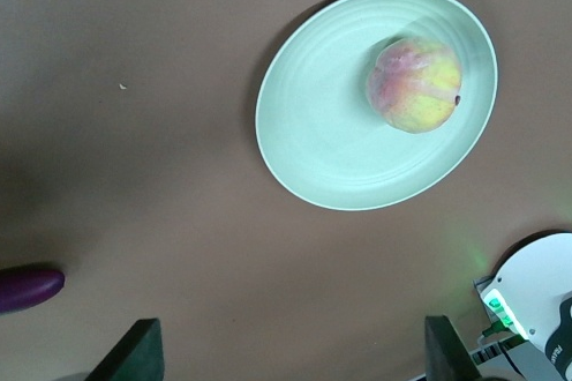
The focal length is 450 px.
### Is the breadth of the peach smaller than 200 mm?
yes

